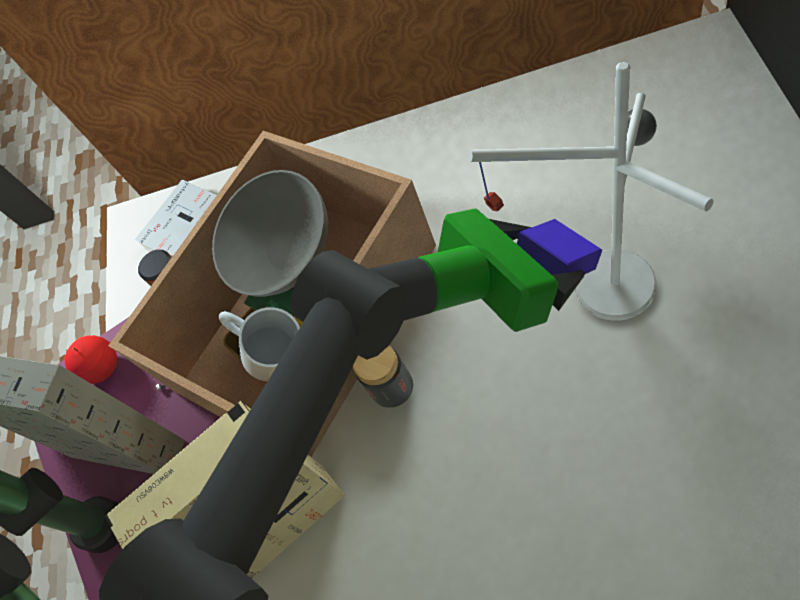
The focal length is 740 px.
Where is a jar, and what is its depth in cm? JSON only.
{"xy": [385, 378], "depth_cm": 94.3}
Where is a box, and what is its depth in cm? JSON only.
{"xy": [80, 418], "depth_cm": 86.7}
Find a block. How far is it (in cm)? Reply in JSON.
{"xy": [559, 248], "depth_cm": 69.4}
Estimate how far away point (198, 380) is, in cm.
111.7
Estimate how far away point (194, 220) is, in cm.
123.1
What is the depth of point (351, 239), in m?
1.17
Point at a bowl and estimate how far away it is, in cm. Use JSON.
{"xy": [269, 233], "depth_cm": 105.2}
